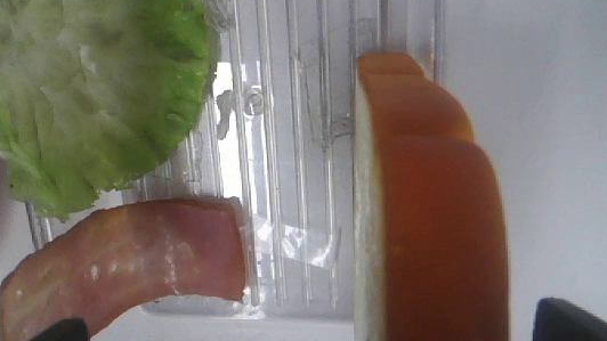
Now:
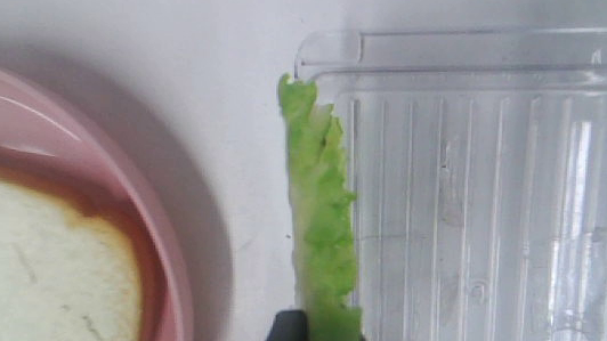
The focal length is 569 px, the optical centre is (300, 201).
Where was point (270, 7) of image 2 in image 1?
out of view
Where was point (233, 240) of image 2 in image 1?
hidden
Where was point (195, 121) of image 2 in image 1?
out of view
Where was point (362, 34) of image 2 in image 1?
out of view
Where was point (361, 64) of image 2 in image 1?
out of view
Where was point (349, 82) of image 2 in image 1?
out of view
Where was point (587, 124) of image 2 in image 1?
out of view
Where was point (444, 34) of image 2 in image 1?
out of view
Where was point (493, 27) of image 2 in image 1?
out of view
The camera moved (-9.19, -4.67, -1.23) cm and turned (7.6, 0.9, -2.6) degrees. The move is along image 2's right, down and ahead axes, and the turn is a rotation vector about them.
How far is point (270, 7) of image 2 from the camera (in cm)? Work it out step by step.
Match in image 1: out of view, so can't triangulate
Depth ≈ 22.6 cm
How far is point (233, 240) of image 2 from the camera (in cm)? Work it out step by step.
Match in image 1: hidden, so can't triangulate
Depth ≈ 24.8 cm
